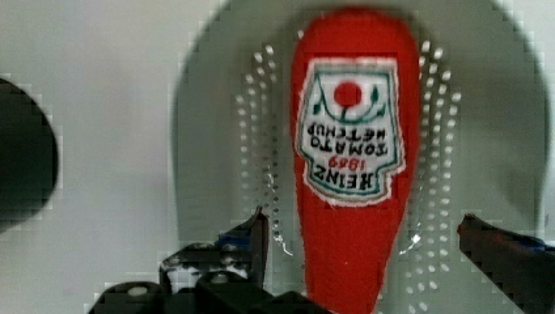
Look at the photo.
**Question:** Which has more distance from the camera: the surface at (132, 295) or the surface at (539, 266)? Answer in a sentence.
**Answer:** That's the surface at (539, 266).

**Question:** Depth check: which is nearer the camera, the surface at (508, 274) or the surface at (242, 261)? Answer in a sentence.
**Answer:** The surface at (242, 261) is nearer the lens.

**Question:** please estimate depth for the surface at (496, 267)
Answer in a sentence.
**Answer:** The depth is 144 millimetres.

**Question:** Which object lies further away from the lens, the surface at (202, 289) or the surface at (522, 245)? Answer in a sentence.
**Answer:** The surface at (522, 245) is deeper.

